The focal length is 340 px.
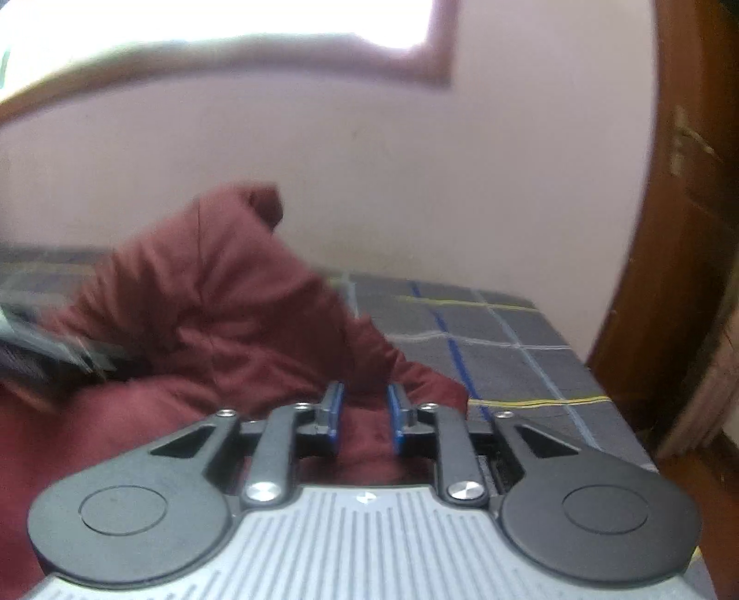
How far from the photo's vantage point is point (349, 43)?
44.9 centimetres

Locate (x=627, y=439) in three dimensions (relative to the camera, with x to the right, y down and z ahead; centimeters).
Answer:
(35.8, 16.5, 32.7)

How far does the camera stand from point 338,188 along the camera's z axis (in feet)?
1.844

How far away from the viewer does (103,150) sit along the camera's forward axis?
1.482 feet

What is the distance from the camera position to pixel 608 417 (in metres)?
0.368

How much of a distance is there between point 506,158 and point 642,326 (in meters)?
0.717

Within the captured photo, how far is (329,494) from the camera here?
0.197ft

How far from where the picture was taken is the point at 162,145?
476mm

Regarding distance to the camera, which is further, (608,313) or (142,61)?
(608,313)

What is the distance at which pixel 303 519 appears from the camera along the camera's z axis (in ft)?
0.173

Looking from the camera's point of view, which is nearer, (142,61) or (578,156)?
(142,61)

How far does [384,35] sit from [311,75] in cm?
15.2

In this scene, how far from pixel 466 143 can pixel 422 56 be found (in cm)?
18.4

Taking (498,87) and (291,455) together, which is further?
(498,87)

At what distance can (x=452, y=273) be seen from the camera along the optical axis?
25.84 inches

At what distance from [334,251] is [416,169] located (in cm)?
21.2

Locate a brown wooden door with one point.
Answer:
[684, 231]

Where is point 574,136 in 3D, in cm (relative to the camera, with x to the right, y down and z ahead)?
(45.2, -37.6, 53.7)
